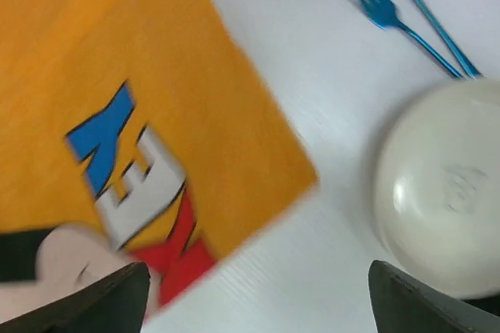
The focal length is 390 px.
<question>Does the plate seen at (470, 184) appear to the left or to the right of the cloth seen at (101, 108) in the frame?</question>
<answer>right</answer>
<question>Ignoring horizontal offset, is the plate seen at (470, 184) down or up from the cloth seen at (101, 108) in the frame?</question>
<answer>down</answer>
